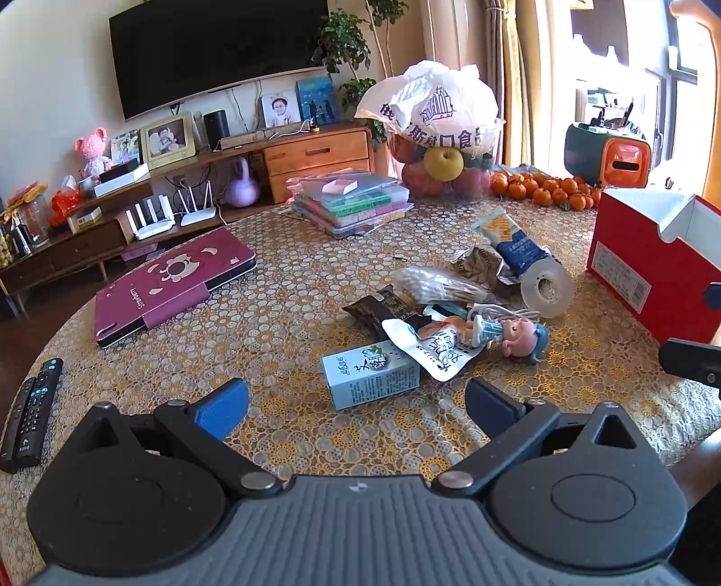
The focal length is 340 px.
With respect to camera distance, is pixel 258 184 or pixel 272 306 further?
pixel 258 184

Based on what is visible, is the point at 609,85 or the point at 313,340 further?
the point at 609,85

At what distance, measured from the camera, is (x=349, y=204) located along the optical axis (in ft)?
1.558

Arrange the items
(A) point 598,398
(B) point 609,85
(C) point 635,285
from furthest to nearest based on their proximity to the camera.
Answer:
(B) point 609,85, (C) point 635,285, (A) point 598,398

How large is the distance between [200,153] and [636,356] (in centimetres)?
190.4

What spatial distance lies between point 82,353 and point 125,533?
1.432ft

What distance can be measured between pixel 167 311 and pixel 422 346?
0.309m

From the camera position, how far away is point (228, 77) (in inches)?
55.07

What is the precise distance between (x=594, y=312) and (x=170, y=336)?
473 millimetres

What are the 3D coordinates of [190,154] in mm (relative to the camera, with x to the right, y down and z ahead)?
(-907, -792, 1557)

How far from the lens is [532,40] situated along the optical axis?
1.085 meters

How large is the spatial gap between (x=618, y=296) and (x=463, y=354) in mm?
228

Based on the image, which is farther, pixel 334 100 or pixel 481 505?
pixel 334 100

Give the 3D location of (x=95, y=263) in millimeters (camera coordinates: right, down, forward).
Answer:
(-1452, -205, 1456)

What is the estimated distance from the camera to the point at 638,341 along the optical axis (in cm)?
25.2

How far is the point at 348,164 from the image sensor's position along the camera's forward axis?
5.159 feet

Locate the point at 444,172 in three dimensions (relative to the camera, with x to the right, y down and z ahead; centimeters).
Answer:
(14.6, -21.0, 51.8)

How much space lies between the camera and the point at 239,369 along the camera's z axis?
295 millimetres

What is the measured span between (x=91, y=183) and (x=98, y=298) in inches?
61.32

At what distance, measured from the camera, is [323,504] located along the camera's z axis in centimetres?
5.3

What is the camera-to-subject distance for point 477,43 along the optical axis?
3.946 ft

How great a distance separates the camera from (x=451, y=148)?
495 mm

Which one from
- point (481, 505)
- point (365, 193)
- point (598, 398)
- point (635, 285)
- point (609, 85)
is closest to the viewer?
point (481, 505)
